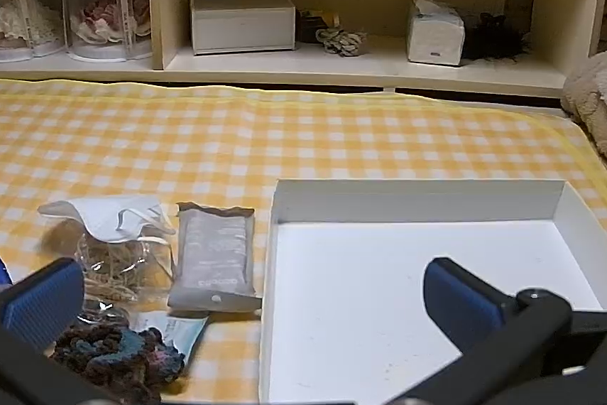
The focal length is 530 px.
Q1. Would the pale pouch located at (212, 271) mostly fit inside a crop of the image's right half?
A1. No

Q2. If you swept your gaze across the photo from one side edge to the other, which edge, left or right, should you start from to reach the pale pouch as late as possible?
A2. Right

